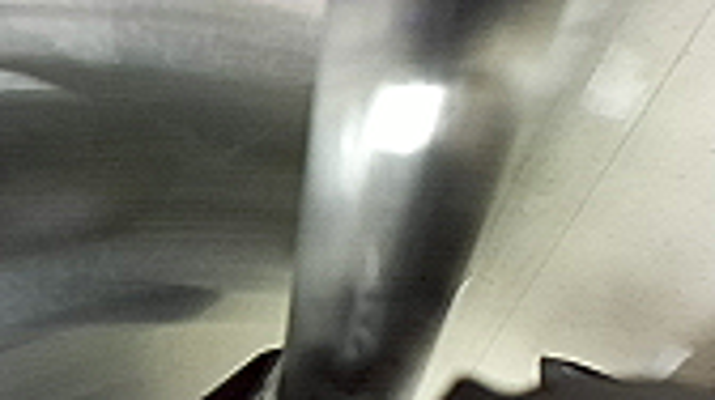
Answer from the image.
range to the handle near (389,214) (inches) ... 3
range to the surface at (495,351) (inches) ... 35
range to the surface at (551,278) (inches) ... 31
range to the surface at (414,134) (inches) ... 3
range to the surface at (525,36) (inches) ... 5
